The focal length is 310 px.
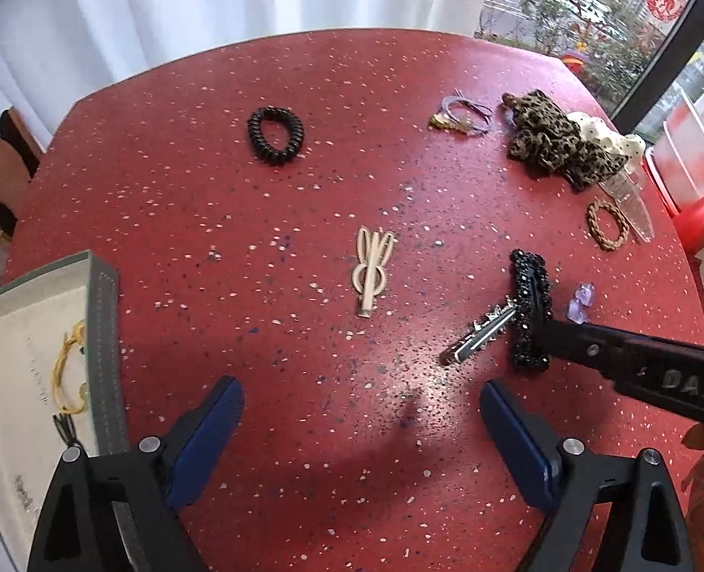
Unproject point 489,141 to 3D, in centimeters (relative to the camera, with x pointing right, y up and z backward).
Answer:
(11.5, 12.3, -22.7)

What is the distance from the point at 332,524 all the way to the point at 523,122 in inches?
12.56

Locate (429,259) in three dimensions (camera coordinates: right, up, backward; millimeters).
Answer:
(47, 16, -185)

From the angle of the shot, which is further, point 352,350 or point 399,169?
point 399,169

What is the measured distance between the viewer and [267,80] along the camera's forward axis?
0.244 m

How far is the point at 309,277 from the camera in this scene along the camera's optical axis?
17.7 cm

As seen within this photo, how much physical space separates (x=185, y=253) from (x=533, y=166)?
0.907ft

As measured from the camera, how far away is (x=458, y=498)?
0.137 m

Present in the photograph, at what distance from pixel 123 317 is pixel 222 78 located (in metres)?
0.245

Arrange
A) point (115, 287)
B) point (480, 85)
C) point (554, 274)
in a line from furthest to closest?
point (480, 85) > point (554, 274) > point (115, 287)

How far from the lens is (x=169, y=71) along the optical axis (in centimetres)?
25.9

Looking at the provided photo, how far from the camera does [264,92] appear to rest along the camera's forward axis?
23.6 centimetres

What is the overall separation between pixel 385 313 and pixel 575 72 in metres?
1.108

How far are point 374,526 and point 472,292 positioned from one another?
0.146m

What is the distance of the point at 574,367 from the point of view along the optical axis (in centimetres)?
16.5

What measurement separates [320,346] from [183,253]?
0.106 meters

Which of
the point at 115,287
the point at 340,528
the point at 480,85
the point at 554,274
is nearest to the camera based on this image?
the point at 340,528

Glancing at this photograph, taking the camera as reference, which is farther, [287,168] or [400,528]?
[287,168]

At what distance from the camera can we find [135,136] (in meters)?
0.218

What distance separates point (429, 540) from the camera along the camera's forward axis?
0.127 meters

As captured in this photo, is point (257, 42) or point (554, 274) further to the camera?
point (257, 42)

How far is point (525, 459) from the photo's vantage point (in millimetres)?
70

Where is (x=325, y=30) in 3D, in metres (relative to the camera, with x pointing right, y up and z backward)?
(-0.035, 0.316, -0.291)
